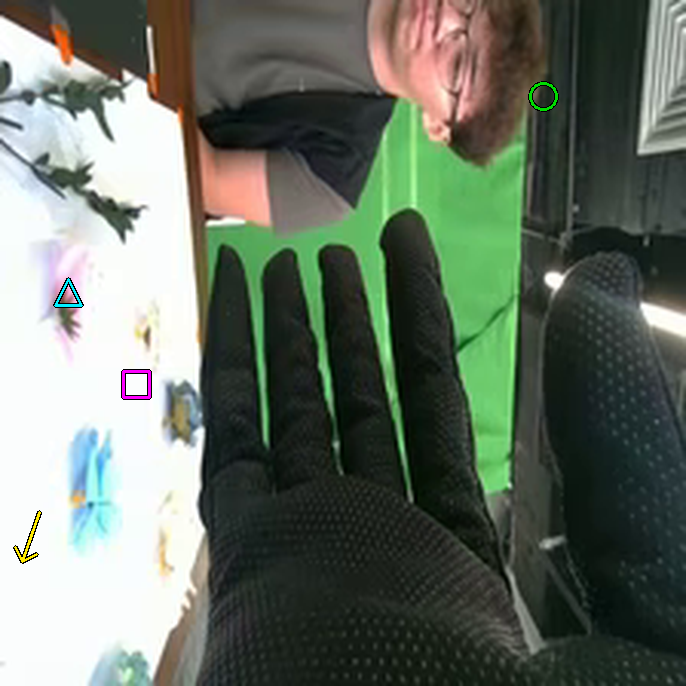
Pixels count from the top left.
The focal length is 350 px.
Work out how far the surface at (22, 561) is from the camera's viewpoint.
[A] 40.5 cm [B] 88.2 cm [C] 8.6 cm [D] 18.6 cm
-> [D]
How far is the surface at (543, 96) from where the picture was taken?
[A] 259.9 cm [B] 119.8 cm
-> [A]
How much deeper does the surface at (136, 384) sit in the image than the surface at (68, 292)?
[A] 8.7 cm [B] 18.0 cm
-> [A]
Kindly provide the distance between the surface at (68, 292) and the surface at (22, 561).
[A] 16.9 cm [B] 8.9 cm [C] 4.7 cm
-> [B]
